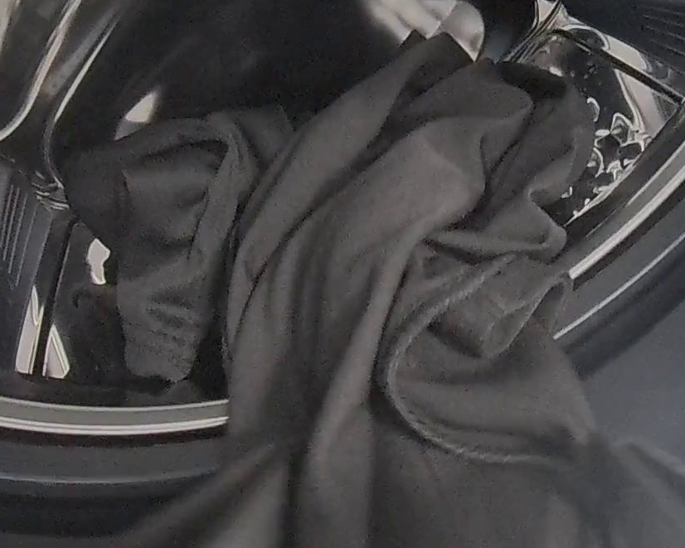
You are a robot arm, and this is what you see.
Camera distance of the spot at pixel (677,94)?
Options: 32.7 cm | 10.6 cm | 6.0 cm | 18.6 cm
18.6 cm
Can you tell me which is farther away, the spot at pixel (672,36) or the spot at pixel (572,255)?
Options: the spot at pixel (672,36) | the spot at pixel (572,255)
the spot at pixel (672,36)
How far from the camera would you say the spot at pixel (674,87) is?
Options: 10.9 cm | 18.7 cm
18.7 cm
